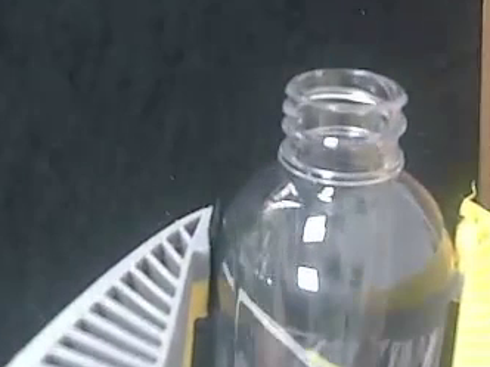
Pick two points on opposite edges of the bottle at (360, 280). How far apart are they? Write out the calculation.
Actual span ≈ 4.1 cm
Edge pixels: (217, 280), (455, 280)
Span in pixels = 455 - 217 = 238 px
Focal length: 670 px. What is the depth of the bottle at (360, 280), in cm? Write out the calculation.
Distance = focal length × actual span / span in pixels = 670 × 4.1 / 238 = 11.5 cm
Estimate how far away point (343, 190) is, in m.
0.113
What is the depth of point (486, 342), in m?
0.097
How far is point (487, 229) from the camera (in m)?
0.124
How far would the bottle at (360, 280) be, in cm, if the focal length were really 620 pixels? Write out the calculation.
Distance = focal length × actual span / span in pixels = 620 × 4.1 / 238 = 10.7 cm
